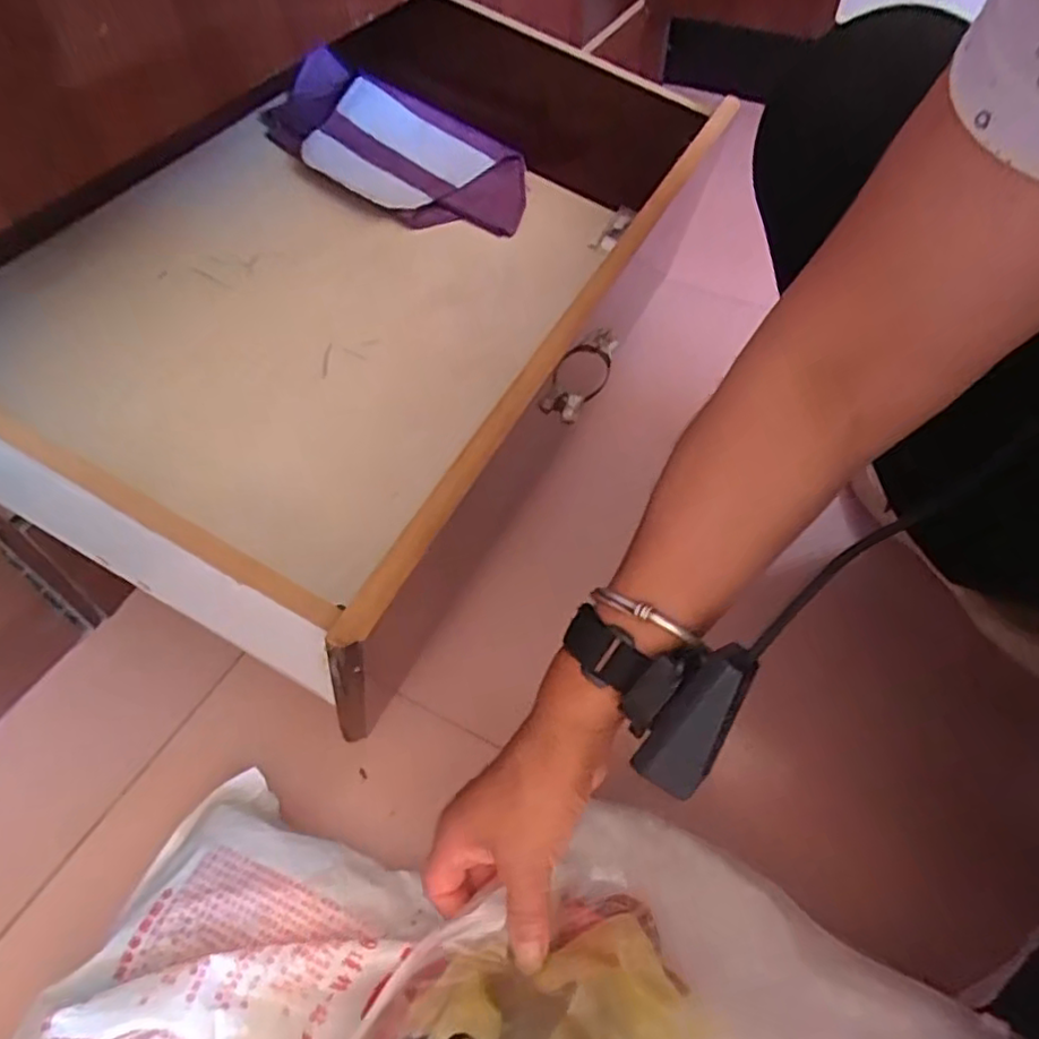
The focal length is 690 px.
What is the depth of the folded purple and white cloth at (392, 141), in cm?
68.1
